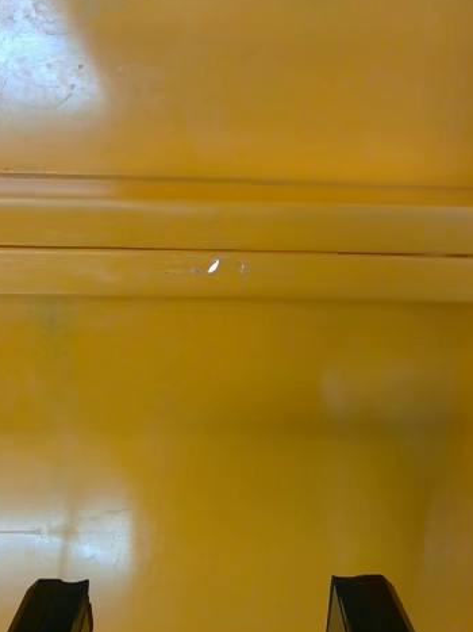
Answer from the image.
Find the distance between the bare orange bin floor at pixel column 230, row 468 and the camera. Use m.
I'd estimate 0.261 meters.
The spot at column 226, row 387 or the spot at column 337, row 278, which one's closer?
The spot at column 337, row 278 is closer.
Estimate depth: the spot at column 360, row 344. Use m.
Roughly 0.249 meters.
